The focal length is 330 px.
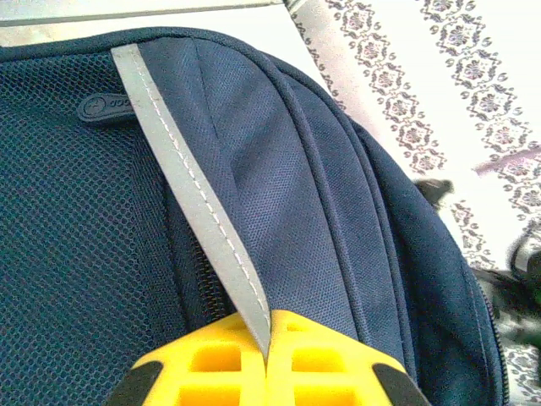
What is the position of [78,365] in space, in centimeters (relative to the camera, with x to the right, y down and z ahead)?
(-5.5, 4.7, 9.6)

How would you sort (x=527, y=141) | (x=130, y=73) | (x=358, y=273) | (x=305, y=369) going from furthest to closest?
1. (x=527, y=141)
2. (x=358, y=273)
3. (x=130, y=73)
4. (x=305, y=369)

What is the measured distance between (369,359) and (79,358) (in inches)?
3.25

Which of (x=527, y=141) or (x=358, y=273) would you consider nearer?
(x=358, y=273)

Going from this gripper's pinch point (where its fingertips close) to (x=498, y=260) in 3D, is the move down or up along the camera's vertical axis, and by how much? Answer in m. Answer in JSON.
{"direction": "down", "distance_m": 0.071}

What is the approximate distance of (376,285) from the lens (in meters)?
0.134

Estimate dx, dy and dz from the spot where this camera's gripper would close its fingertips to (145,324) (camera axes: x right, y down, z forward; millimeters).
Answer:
(-37, 1, 6)

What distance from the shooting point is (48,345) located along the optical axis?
0.317 ft

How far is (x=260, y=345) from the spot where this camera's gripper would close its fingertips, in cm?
2.5

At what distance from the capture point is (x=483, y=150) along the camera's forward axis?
57.2 cm

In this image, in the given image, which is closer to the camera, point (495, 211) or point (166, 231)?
point (166, 231)

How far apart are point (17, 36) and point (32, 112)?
297 millimetres

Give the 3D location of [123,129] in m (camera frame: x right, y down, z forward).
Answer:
(-0.048, -0.026, 0.112)

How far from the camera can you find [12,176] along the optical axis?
107 millimetres

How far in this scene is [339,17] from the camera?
0.626 meters

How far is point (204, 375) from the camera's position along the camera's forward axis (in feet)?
0.198

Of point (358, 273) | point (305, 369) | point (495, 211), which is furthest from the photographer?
point (495, 211)

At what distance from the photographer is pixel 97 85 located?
0.369ft

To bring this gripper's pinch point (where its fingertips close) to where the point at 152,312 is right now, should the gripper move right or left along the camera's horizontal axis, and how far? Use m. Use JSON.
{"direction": "left", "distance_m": 0.035}

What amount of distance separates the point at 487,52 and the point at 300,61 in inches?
11.58

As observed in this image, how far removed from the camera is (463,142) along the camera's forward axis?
1.921 feet

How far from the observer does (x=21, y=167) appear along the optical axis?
0.108m

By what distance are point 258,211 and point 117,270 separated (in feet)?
0.156

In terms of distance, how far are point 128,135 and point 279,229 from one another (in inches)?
2.35

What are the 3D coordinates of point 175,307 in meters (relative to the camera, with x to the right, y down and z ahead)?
(-0.027, 0.031, 0.100)

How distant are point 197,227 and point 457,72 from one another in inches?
24.42

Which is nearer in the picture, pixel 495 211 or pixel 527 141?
pixel 527 141
